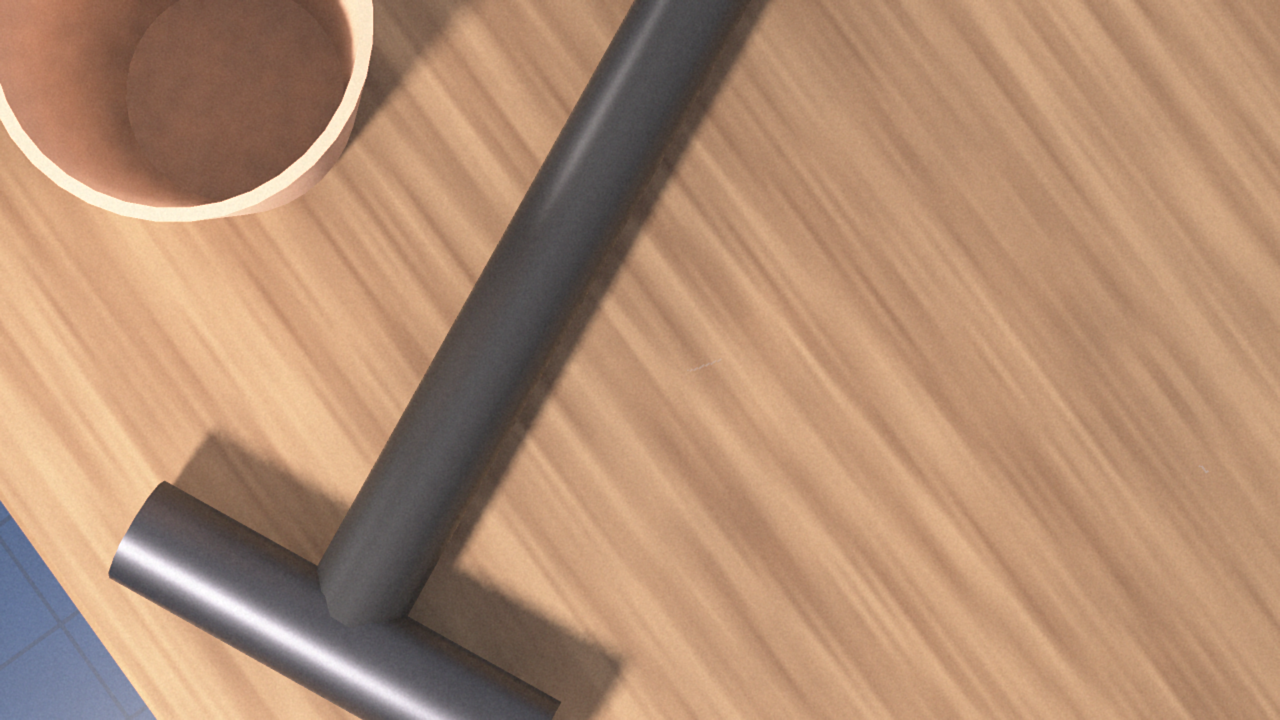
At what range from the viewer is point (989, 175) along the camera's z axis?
81.4 centimetres

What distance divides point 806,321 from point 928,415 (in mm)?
38

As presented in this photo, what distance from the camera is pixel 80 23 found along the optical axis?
768 mm

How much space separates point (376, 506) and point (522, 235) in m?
0.074

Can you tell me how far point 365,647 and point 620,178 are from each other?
127mm

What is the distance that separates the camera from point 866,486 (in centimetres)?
80.9

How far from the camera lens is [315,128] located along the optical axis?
0.811m

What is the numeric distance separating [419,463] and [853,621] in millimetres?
114

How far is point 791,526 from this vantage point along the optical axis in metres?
0.809

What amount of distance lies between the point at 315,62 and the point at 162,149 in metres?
0.043

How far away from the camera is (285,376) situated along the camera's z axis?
811mm

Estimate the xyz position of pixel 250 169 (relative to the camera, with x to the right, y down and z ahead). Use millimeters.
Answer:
(-96, -47, 810)

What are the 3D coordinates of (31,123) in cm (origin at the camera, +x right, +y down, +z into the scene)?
(-13.3, -5.2, 71.7)

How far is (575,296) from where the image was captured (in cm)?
79.3

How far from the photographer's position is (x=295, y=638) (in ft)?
2.563

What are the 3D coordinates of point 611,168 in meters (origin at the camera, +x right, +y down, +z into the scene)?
(-0.007, -0.046, 0.789)

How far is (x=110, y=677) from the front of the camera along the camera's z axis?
1650 mm

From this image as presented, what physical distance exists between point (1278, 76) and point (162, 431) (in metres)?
0.289
